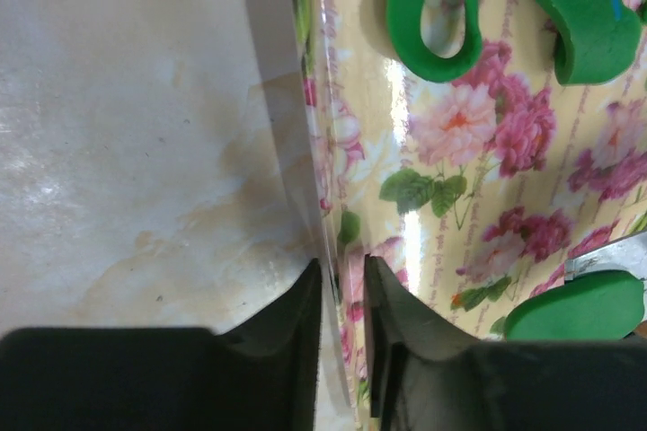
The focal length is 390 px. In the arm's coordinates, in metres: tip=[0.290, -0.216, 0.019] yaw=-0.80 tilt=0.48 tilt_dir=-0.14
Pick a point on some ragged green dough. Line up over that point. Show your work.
Ragged green dough: at (432, 40)
Spot straight below the gripper: (346, 264)
Gap right in the picture ≈ 0.025 m
Gap up in the picture ≈ 0.079 m
Picture right, in the arm's axes = (cos(yaw), sin(yaw)) = (cos(-0.80), sin(-0.80)) = (0.697, -0.717)
Picture up, in the arm's axes = (-sin(yaw), cos(yaw)) = (0.717, 0.697)
Move = gap right × picture right + gap up × picture up = 0.025 × (0.697, -0.717) + 0.079 × (0.717, 0.697) = (0.074, 0.037) m
Goal = tip + move = (0.290, -0.216) + (0.074, 0.037) = (0.364, -0.179) m
Length of the move = √(0.074² + 0.037²) = 0.083 m
Lined up to begin with (within 0.02 m)? 0.083 ≥ 0.02, so no
